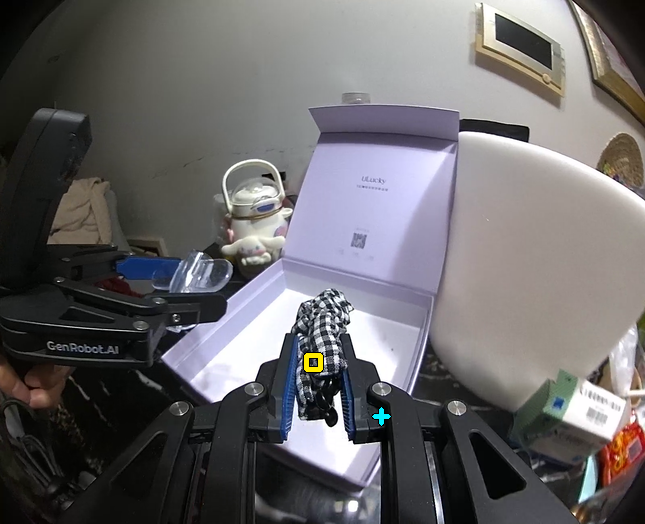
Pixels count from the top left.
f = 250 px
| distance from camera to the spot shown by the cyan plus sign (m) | 0.067 |
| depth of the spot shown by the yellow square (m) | 0.096 |
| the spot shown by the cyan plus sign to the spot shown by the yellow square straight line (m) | 0.037 |
